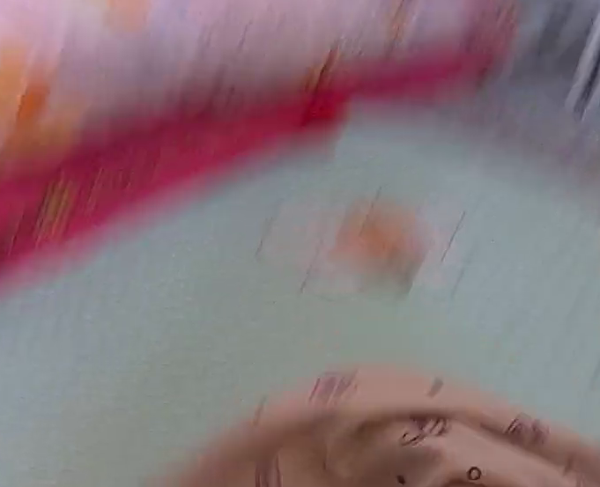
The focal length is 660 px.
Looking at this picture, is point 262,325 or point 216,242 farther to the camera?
point 216,242

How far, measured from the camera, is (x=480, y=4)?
3.968 feet

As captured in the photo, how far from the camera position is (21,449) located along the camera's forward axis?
1.092 feet

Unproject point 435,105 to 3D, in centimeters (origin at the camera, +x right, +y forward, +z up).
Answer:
(24.2, 119.1, 26.2)

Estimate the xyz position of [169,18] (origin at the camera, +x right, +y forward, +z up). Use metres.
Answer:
(-0.123, 0.565, 0.205)

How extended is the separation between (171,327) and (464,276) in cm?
27.0

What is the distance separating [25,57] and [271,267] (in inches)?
10.35

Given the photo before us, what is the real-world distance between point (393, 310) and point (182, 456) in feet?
0.733

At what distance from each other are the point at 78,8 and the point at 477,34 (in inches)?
37.37

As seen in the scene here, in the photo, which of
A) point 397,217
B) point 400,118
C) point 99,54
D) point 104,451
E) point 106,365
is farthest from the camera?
point 400,118

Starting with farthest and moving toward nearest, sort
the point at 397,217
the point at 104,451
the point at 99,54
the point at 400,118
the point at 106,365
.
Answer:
the point at 400,118 → the point at 397,217 → the point at 99,54 → the point at 106,365 → the point at 104,451

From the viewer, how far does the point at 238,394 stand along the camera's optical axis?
39.8 cm

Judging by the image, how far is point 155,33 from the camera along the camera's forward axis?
0.552 meters

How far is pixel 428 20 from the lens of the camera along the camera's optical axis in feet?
3.461

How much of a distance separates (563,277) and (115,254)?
419 millimetres

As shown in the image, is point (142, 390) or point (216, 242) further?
point (216, 242)

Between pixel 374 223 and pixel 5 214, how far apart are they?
348mm

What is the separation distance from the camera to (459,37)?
119.8 cm

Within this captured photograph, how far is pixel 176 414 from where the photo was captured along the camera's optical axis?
376 mm

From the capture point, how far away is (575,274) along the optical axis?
0.623 m

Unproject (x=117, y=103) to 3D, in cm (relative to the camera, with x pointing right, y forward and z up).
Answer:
(-15.7, 54.0, 12.2)

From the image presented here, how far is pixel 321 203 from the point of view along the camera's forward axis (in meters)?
0.673

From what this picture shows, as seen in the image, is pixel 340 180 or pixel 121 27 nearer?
pixel 121 27
